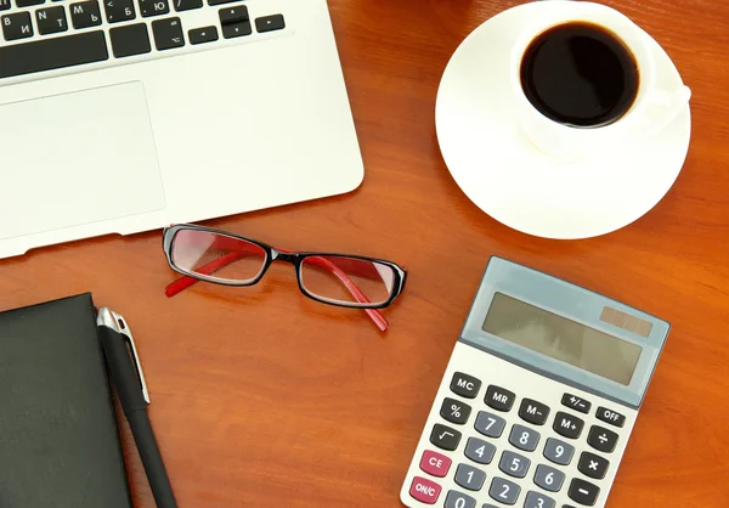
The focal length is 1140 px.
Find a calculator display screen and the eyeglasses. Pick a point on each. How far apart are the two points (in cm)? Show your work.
Calculator display screen: at (561, 338), depth ≈ 59.2 cm
Eyeglasses: at (260, 255), depth ≈ 61.5 cm
Difference across the image ≈ 16.5 cm
Depth difference = 61.5 − 59.2 = 2.3 cm
Total distance = √(difference across the image² + depth difference²) = √(16.5² + 2.3²) = 16.7 cm
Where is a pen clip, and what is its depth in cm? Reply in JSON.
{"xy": [129, 338], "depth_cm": 60.5}
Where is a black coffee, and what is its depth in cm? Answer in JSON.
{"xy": [580, 75], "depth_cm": 57.9}
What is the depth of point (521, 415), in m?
0.583
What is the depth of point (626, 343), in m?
0.587
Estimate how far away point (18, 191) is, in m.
0.608
